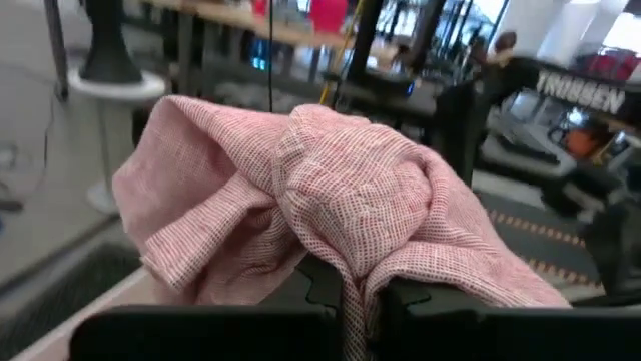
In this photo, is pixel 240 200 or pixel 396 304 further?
pixel 240 200

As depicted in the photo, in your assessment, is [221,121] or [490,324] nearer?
[490,324]

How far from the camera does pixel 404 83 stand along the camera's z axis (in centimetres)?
87.5

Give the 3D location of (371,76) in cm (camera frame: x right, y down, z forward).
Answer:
(13.3, -29.6, 89.5)

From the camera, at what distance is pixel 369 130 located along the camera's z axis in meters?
0.095

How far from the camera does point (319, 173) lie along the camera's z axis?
0.085 m

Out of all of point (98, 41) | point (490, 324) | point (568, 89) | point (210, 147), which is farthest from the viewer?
point (98, 41)

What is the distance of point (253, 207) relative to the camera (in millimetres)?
105

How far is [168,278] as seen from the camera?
3.74 inches

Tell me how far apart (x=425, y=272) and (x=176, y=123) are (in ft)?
0.361

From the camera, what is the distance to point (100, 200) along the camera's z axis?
1837 mm

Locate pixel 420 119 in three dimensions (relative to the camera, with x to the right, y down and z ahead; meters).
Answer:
(0.243, -0.161, 0.812)

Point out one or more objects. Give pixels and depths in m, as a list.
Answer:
- pink cloth (331, 202): 0.081 m

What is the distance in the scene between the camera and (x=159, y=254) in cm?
10.0

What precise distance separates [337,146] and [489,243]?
0.048 m

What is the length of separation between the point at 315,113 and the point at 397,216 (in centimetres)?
4.5

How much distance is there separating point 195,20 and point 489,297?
2758mm

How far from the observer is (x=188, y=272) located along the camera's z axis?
9.7 centimetres
